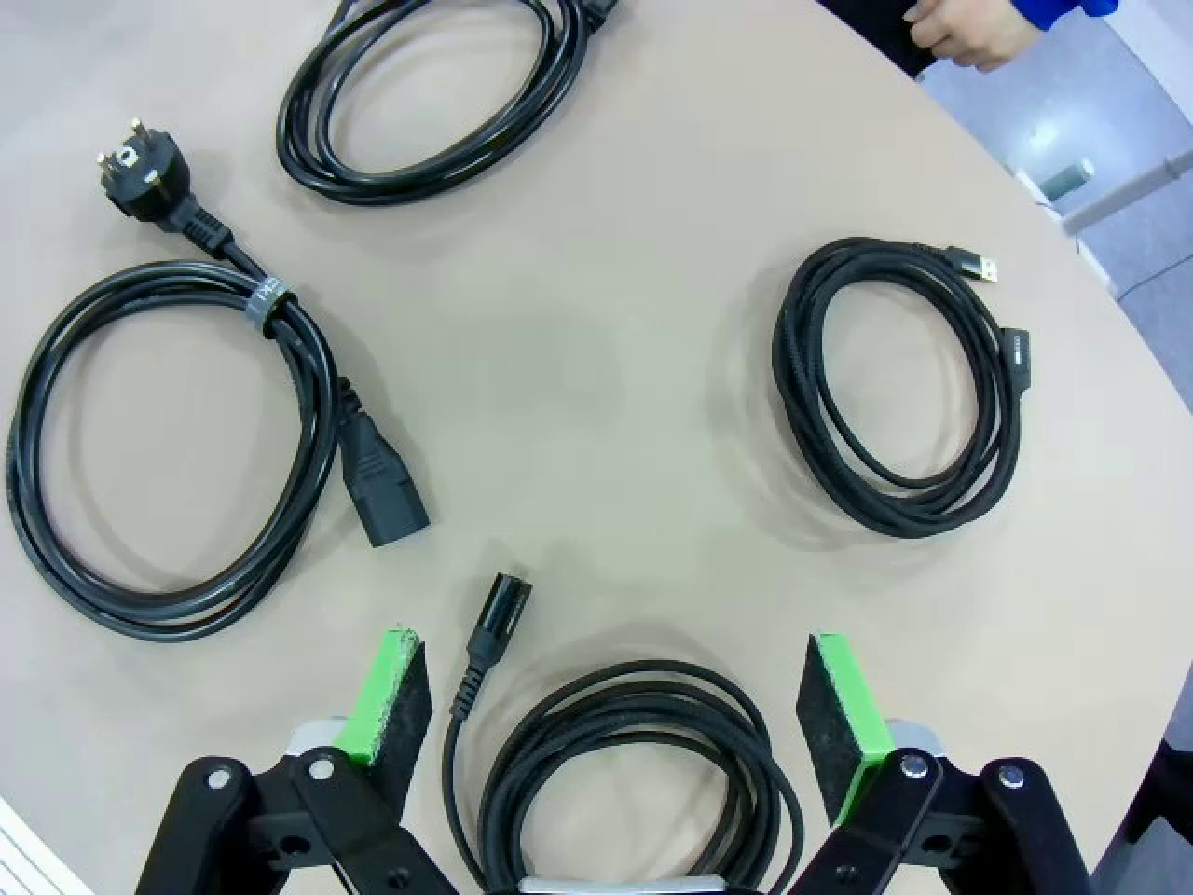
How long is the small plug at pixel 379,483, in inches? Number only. 2.2
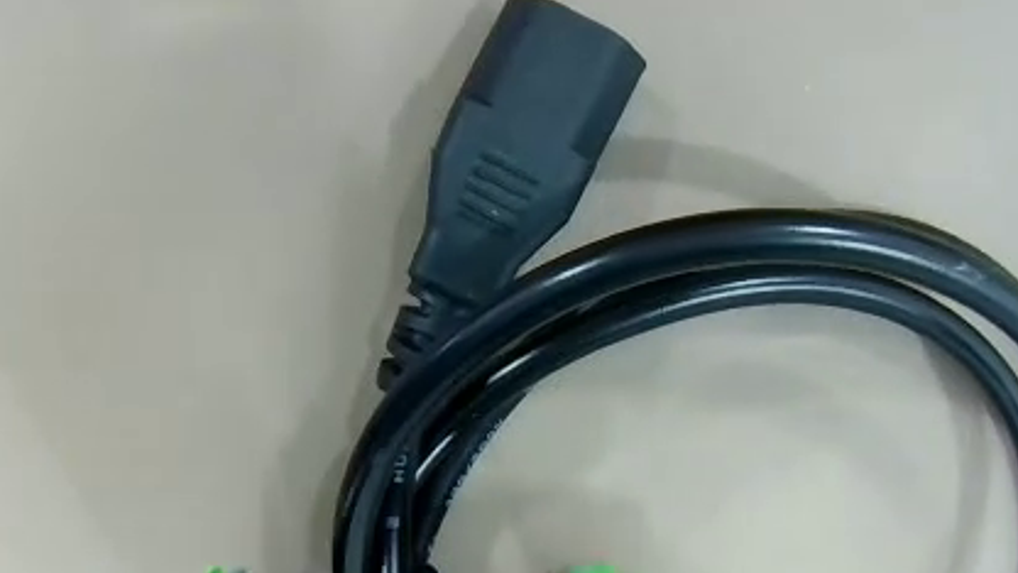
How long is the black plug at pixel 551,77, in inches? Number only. 2.2
